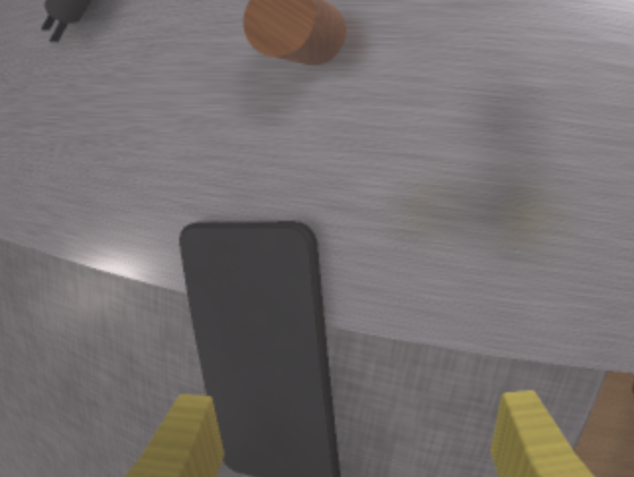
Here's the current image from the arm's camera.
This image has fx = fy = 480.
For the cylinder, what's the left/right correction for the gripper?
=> 1 in to the left
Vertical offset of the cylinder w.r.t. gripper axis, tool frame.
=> 4 in up
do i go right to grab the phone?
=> no
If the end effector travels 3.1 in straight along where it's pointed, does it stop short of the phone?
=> yes
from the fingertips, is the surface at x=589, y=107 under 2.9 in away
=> no
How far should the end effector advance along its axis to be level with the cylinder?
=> 4 in
